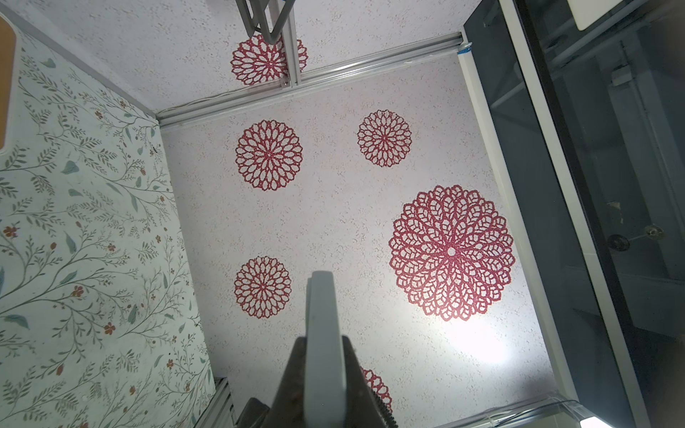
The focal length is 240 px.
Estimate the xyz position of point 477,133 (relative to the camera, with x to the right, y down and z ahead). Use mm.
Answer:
(422, -240, 800)

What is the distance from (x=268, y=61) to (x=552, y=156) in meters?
2.032

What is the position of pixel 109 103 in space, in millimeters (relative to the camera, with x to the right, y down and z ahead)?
(-491, -219, 463)

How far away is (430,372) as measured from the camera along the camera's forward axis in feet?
2.390

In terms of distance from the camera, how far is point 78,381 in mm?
292

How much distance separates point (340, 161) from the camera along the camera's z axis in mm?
747

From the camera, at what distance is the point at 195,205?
69.4cm

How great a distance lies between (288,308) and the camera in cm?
70.1

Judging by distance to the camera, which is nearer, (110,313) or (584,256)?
(110,313)

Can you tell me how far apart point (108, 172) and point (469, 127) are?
37.18 inches

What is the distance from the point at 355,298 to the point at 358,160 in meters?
0.394

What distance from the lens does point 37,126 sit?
12.27 inches

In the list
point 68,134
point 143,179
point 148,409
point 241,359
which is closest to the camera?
point 68,134

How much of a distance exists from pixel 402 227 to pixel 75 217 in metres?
0.725

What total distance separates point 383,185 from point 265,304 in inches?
19.25

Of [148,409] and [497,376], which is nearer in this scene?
[148,409]

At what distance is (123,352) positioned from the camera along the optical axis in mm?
368

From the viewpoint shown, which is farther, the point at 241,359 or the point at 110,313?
the point at 241,359

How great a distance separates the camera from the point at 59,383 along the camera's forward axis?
0.271 meters

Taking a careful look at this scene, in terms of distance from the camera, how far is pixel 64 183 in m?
0.333

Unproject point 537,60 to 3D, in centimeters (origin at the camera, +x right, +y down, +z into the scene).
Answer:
(132.5, -98.1, 176.8)

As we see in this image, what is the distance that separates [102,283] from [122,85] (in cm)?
45.4

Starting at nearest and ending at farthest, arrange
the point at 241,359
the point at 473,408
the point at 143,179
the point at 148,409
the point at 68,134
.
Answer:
the point at 68,134
the point at 148,409
the point at 143,179
the point at 241,359
the point at 473,408
